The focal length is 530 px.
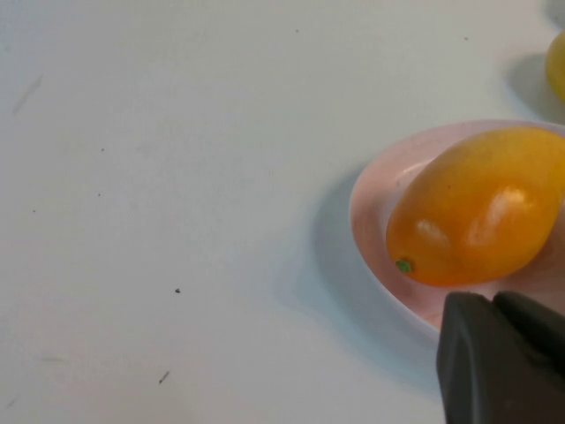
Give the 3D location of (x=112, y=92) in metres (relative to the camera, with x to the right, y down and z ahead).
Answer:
(-0.141, -0.108, 0.456)

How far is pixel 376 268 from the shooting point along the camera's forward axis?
28.0 cm

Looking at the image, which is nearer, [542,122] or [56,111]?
[542,122]

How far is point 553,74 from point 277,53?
0.752 feet

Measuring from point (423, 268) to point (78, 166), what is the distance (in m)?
0.26

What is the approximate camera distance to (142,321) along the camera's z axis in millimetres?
276

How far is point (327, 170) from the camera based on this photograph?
1.174ft

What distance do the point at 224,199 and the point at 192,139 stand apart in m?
0.08

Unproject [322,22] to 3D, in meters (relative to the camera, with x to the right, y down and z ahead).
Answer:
(0.043, -0.196, 0.534)

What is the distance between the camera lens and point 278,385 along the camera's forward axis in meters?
0.24

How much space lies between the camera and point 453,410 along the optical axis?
4.08 inches

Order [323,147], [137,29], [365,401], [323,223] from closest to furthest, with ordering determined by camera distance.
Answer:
1. [365,401]
2. [323,223]
3. [323,147]
4. [137,29]

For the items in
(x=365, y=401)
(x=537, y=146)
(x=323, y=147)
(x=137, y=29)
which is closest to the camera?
(x=365, y=401)

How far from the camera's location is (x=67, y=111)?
437 mm

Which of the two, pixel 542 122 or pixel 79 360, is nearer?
pixel 79 360

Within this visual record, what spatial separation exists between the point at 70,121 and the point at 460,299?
39.0 cm

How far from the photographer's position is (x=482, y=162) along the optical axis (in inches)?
10.29

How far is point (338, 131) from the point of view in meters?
0.39

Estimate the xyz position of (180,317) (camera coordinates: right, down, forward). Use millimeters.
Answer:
(-51, 51, 276)

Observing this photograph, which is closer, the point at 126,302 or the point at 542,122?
the point at 126,302

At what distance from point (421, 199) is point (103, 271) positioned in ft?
0.59

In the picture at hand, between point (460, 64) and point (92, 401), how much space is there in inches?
14.97

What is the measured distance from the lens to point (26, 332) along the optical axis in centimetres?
27.7
